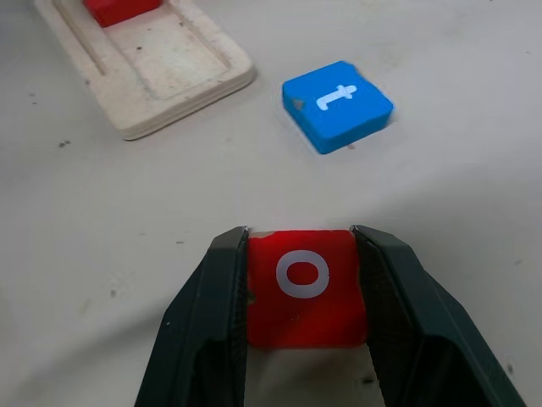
Q: Set the gripper width for the blue block at <335, 106>: how wide is it?
A: Approximately 3.1 centimeters
Q: The blue block at <335, 106> and the red block at <306, 304>: distance?
A: Approximately 6.9 centimeters
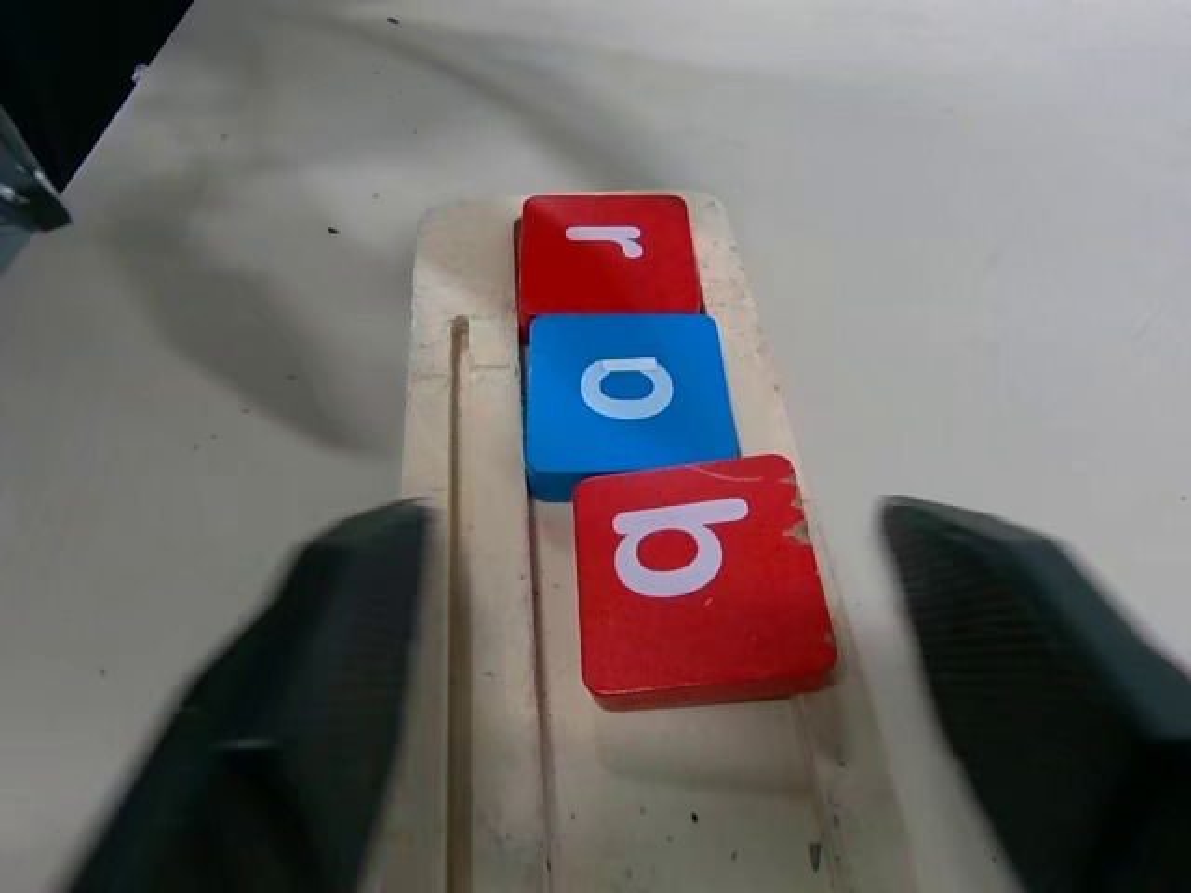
Q: Set the gripper width for the red block at <700, 590>: how wide is it?
A: Approximately 3.0 centimeters
Q: The blue block at <626, 389> and the red block at <700, 590>: distance?
A: Approximately 3.5 centimeters
